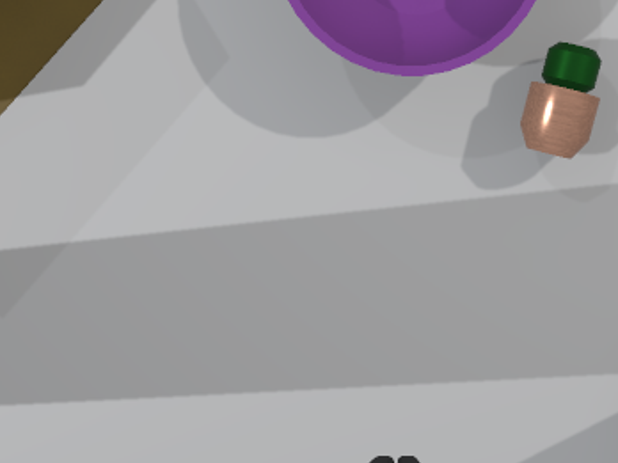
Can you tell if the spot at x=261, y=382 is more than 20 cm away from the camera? yes
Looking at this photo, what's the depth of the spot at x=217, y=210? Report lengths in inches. 13.7 in
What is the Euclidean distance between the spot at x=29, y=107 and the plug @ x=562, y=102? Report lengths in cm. 18.0 cm
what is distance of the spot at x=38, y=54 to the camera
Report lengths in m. 0.354 m
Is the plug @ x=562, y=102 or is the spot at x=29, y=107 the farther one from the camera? the spot at x=29, y=107
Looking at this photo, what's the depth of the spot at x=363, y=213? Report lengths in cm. 34.0 cm
